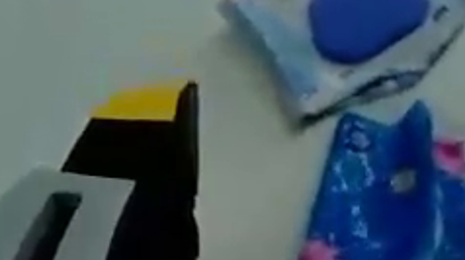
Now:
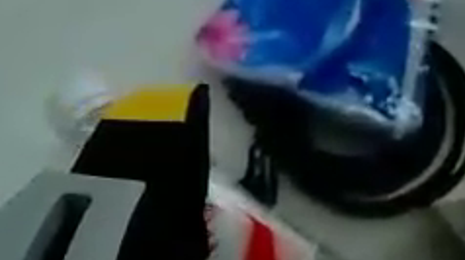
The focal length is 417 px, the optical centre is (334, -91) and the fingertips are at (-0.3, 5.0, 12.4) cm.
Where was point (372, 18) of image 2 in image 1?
[447, 218]
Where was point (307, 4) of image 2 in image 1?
[384, 215]
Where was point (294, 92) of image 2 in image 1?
out of view
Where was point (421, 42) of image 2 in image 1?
out of view
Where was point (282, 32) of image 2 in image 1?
[371, 250]
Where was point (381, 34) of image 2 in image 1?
[457, 227]
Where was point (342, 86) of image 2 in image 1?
out of view
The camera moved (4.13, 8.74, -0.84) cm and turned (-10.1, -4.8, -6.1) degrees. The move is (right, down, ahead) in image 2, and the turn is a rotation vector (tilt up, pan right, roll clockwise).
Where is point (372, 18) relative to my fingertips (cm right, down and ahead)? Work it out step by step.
In image 1: (447, 218)
Lens distortion: too large to triangulate
Estimated depth ≈ 20.6 cm
Right of the camera = (x − centre x) × depth ÷ focal length = (372 − 334) × 20.6 ÷ 417 = 1.9 cm
Down from the camera = (y − centre y) × depth ÷ focal length = (18 − (-91)) × 20.6 ÷ 417 = 5.4 cm
Offset = (right, down, depth) − fingertips = (1.9, 5.4, 20.6) − (-0.3, 5.0, 12.4) = (2.2, 0.4, 8.2) cm
Would closing now pinch that exact spot? no
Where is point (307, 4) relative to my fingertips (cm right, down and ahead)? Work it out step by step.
In image 1: (384, 215)
Lens distortion: too large to triangulate
Estimated depth ≈ 21.8 cm
Right of the camera = (x − centre x) × depth ÷ focal length = (307 − 334) × 21.8 ÷ 417 = -1.4 cm
Down from the camera = (y − centre y) × depth ÷ focal length = (4 − (-91)) × 21.8 ÷ 417 = 5.0 cm
Offset = (right, down, depth) − fingertips = (-1.4, 5.0, 21.8) − (-0.3, 5.0, 12.4) = (-1.1, 0.0, 9.4) cm
Would closing now pinch that exact spot? no
